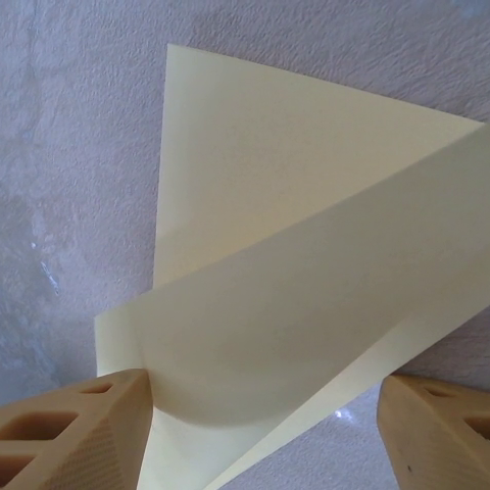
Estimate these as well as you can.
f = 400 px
The distance from the gripper fingertips to the paper at pixel x=241, y=339 is what in inches?
approx 0.5 inches

